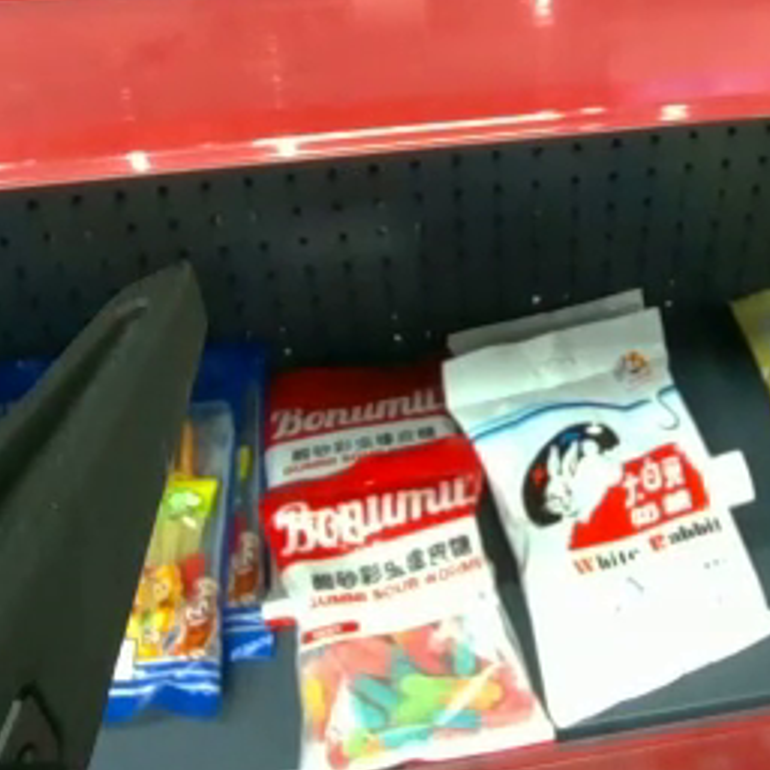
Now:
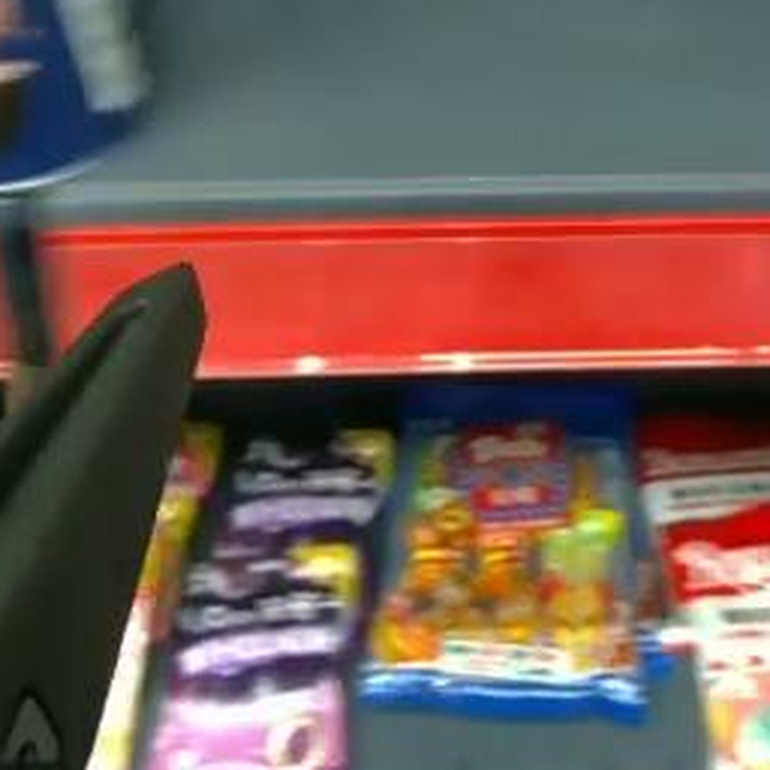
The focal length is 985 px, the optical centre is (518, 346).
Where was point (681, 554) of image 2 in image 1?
[278, 519]
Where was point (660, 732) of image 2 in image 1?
[245, 720]
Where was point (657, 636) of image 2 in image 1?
[257, 613]
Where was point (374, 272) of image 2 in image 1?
out of view
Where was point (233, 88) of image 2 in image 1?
out of view
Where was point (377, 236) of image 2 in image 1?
out of view
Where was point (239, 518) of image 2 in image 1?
out of view
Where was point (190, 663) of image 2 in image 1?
out of view
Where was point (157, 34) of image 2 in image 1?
out of view
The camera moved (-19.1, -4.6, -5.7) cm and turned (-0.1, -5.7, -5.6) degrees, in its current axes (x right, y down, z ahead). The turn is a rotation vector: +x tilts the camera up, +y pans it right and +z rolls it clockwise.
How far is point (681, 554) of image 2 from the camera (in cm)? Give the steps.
Match in image 1: (278, 519)
Lens distortion: small
Corrected for the turn = (278, 519) rotated by (0.1, 5.7, 5.6) degrees = (364, 495)
Disparity in x = 364 − 681 = -317 px
Pixels from centre = 364 − 518 = -154 px
Depth = (focal length × move right − pixels from centre × move ahead) ÷ disparity = (985 × (-19.1) − (-154) × (-5.7)) ÷ (-317) = (-18813.5 − 877.8) ÷ (-317) = -19691.3 ÷ (-317) = 62.1 cm
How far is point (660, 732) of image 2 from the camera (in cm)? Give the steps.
Match in image 1: (245, 720)
Lens distortion: small
Corrected for the turn = (245, 720) rotated by (0.1, 5.7, 5.6) degrees = (314, 686)
Disparity in x = 314 − 660 = -346 px
Pixels from centre = 314 − 518 = -204 px
Depth = (focal length × move right − pixels from centre × move ahead) ÷ disparity = (985 × (-19.1) − (-204) × (-5.7)) ÷ (-346) = (-18813.5 − 1162.8) ÷ (-346) = -19976.3 ÷ (-346) = 57.7 cm
